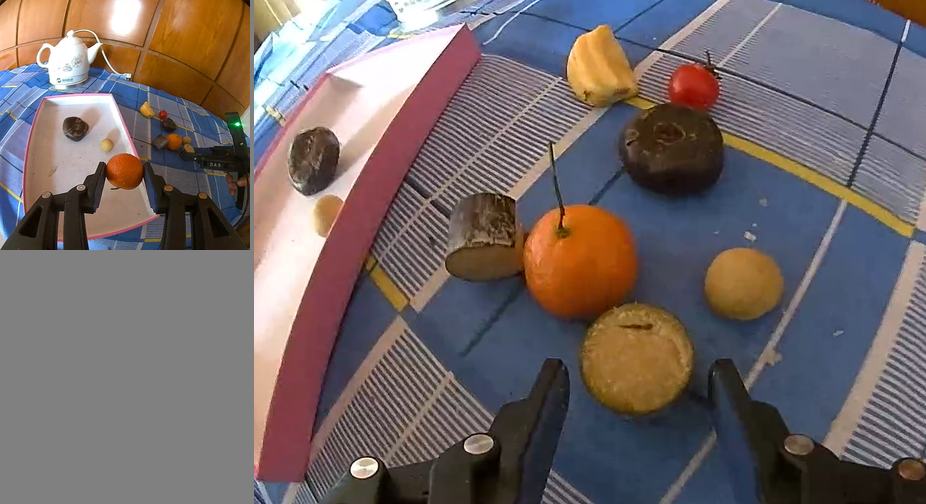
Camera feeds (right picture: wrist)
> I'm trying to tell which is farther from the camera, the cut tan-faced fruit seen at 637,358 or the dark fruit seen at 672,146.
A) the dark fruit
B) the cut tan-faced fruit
A
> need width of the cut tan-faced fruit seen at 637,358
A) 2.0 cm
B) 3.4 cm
B
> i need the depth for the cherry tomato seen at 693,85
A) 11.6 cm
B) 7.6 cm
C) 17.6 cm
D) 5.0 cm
C
